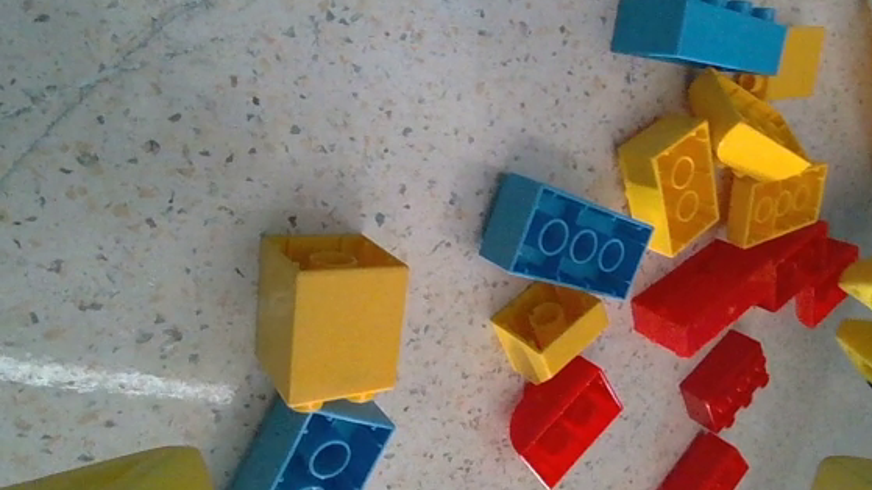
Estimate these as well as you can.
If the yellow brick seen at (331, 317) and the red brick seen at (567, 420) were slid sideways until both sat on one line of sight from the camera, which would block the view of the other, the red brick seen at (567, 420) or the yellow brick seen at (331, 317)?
the yellow brick
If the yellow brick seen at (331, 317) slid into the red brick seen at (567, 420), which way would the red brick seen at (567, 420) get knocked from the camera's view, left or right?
right
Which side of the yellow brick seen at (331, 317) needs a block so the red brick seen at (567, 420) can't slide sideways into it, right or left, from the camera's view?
right
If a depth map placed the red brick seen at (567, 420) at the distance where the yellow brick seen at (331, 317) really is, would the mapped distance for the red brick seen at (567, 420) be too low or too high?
too low
